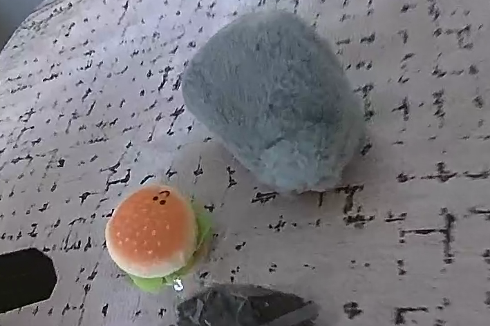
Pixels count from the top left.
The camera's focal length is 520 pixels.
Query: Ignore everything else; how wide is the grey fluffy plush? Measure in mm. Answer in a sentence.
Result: To fit around the grey fluffy plush, the fingers should spread 86 millimeters.
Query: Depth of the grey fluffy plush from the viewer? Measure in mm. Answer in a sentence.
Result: The camera is separated from the grey fluffy plush by 215 millimeters.
